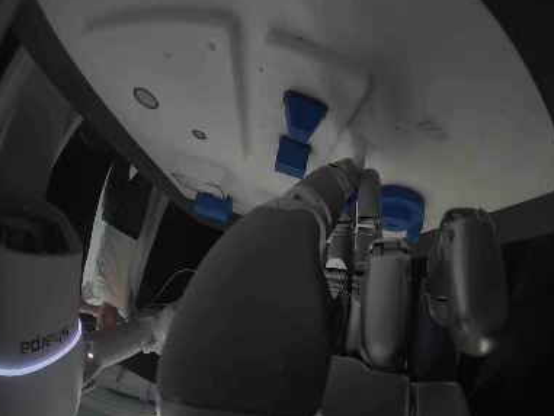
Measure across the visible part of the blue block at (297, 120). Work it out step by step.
Real span ≈ 2.0 cm
Edges: (291, 137), (307, 98)
Apparent span = √((307 − 291)² + (137 − 98)²) = 42 px
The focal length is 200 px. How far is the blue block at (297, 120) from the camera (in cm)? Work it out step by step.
Depth = focal length × real span / apparent span = 200 × 2.0 / 42 = 9.5 cm
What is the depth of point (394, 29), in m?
0.060
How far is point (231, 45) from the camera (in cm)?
7.5
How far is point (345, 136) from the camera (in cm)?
12.9
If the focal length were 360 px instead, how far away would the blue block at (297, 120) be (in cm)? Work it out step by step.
Depth = focal length × real span / apparent span = 360 × 2.0 / 42 = 17.1 cm
